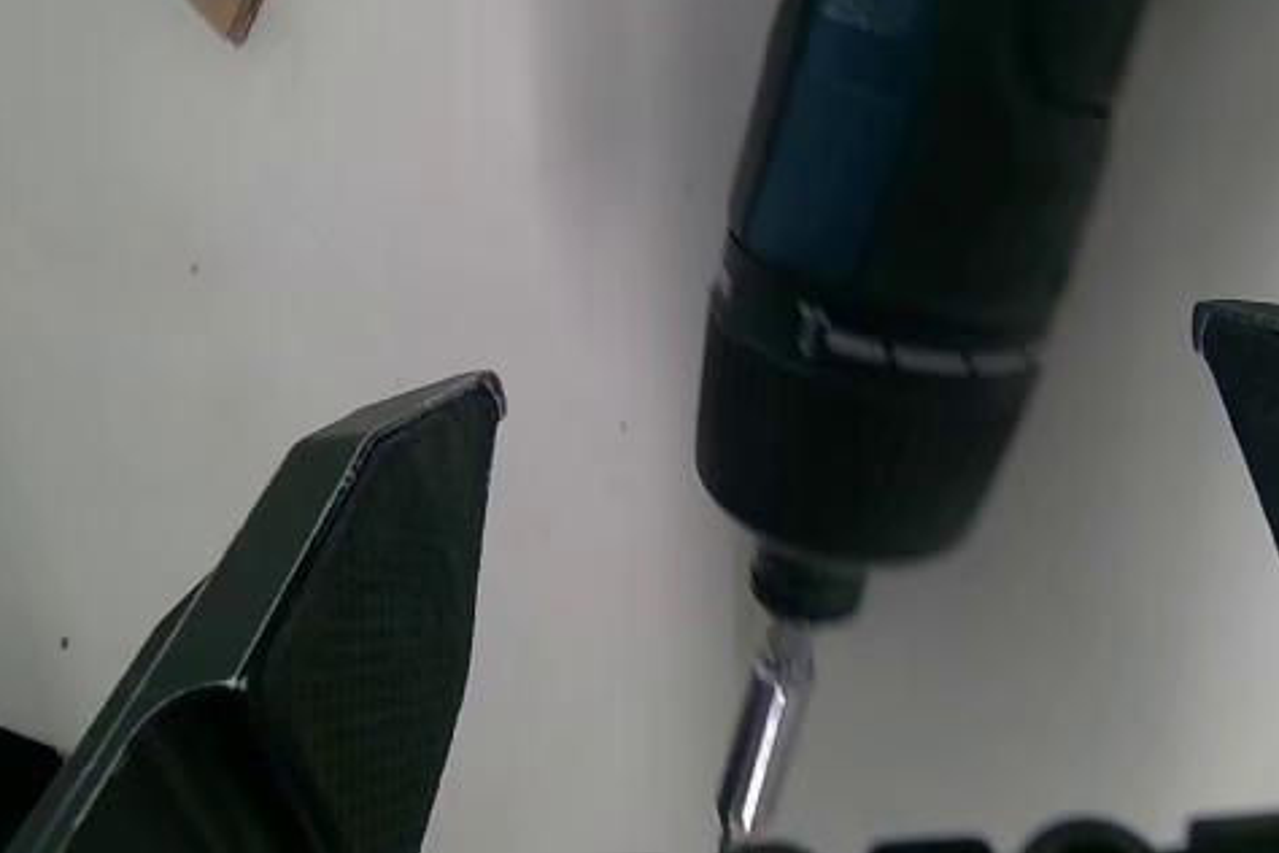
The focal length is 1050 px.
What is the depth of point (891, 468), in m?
0.119
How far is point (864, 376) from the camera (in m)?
0.115
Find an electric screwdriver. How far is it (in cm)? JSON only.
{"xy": [980, 49], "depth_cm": 10.3}
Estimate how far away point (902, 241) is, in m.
0.110
